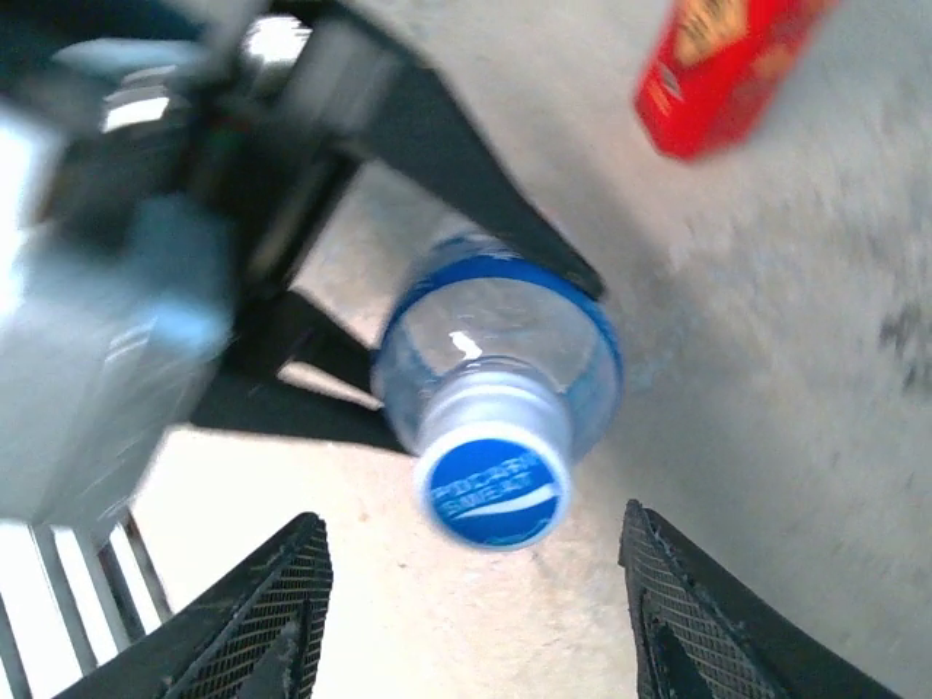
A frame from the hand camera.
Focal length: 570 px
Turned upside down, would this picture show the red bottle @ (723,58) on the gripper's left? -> Yes
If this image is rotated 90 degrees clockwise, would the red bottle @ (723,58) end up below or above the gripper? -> Below
